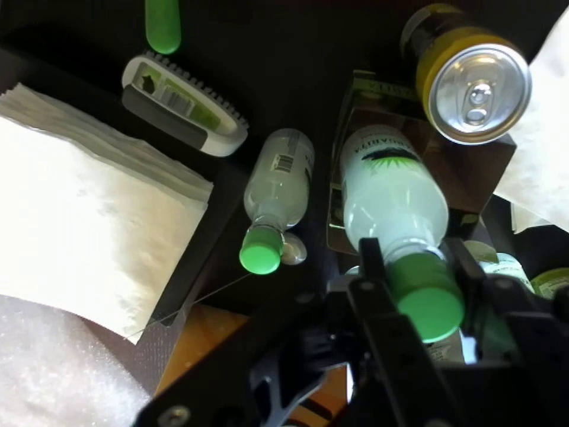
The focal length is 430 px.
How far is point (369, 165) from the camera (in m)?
0.218
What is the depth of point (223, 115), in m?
0.365
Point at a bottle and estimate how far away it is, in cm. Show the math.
Pixel: (277, 187)
Opposite edges: (244, 196), (306, 206)
Size in pixels = sqrt((306 - 244)**2 + (206 - 196)**2) = 63 px
True size ~ 4.7 cm
Depth = focal length * true size / size in pixels = 430 * 4.7 / 63 = 32.1 cm
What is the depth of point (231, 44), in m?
0.360
